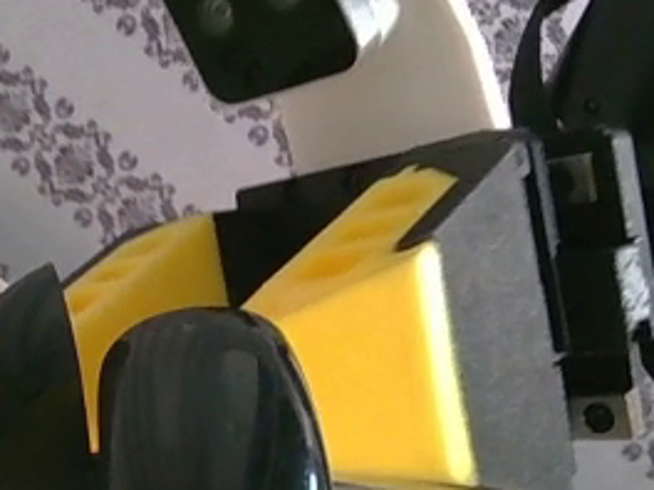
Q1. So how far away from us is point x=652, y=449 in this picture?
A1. approximately 72 cm

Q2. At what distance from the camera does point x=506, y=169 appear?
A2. approximately 16 cm

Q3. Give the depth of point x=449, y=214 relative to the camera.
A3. approximately 14 cm

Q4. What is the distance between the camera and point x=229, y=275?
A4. approximately 20 cm

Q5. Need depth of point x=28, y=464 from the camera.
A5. approximately 14 cm

